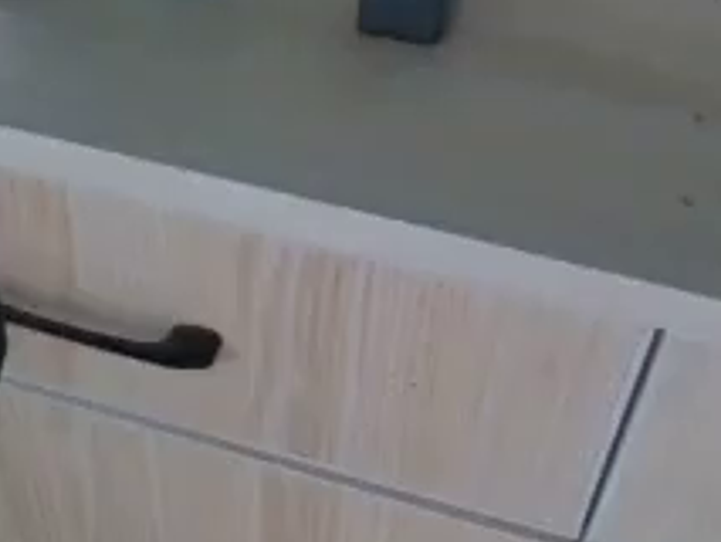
Between point column 28, row 38 and the black bar handle at column 76, row 333, how far is it?
11.7 cm
is the camera less than 20 cm away from the black bar handle at column 76, row 333
(yes/no)
no
Between point column 52, row 1 and point column 157, row 208, how far is it?
12.6 cm
